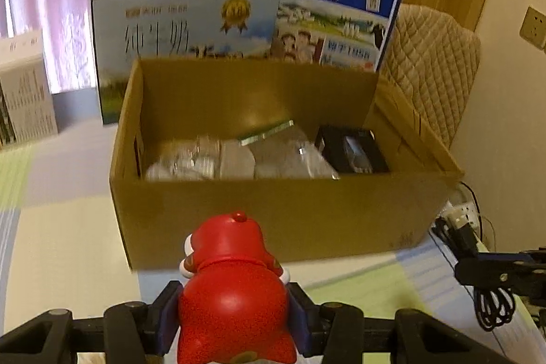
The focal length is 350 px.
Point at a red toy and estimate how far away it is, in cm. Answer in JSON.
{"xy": [233, 307], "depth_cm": 11.8}
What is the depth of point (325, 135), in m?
0.453
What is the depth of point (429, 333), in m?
0.080
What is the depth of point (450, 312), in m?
0.332
